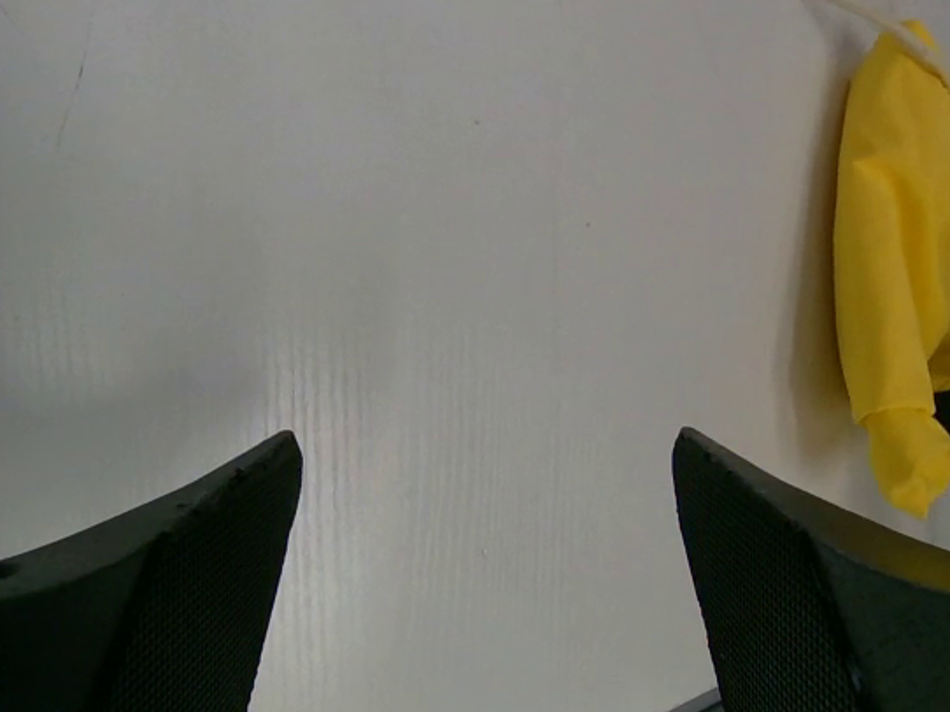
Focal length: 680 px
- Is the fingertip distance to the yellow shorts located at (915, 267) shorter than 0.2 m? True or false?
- False
